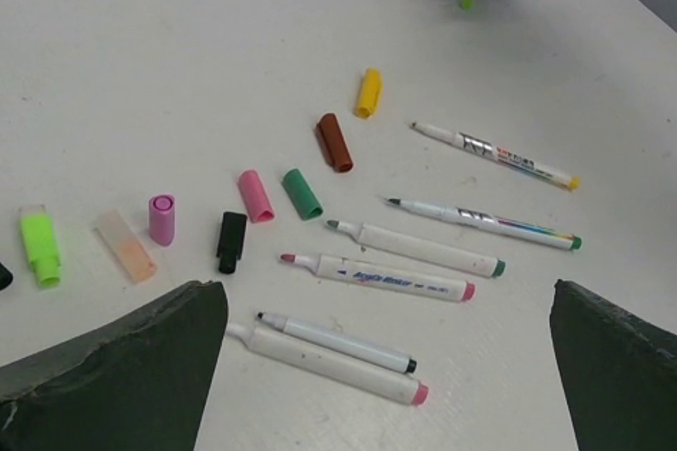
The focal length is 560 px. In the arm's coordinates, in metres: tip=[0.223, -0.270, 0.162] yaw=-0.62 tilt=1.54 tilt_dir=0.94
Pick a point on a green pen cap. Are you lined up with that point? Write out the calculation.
Green pen cap: pixel (295, 186)
Where the gripper would land if it went straight down: (286, 445)
Error right in the image ~ -0.014 m
Error up in the image ~ 0.144 m
Image right, in the arm's axes = (cos(yaw), sin(yaw)) = (cos(-0.62), sin(-0.62)) = (0.814, -0.581)
Image up, in the arm's axes = (-sin(yaw), cos(yaw)) = (0.581, 0.814)
Move = error right * image right + error up * image up = -0.014 * (0.814, -0.581) + 0.144 * (0.581, 0.814) = (0.072, 0.125) m
Target = tip + move = (0.223, -0.270) + (0.072, 0.125) = (0.295, -0.145) m
Length of the move = sqrt(0.072**2 + 0.125**2) = 0.144 m
Lined up (within 0.02 m)? 0.144 >= 0.02, so no
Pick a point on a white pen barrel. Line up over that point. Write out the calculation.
White pen barrel: pixel (321, 361)
Where the gripper would land if it went straight down: (286, 445)
Error right in the image ~ 0.012 m
Error up in the image ~ 0.040 m
Image right, in the arm's axes = (cos(yaw), sin(yaw)) = (cos(-0.62), sin(-0.62)) = (0.814, -0.581)
Image up, in the arm's axes = (-sin(yaw), cos(yaw)) = (0.581, 0.814)
Move = error right * image right + error up * image up = 0.012 * (0.814, -0.581) + 0.040 * (0.581, 0.814) = (0.033, 0.026) m
Target = tip + move = (0.223, -0.270) + (0.033, 0.026) = (0.256, -0.244) m
Length of the move = sqrt(0.033**2 + 0.026**2) = 0.042 m
Already lined up (within 0.02 m)? 0.042 >= 0.02, so no
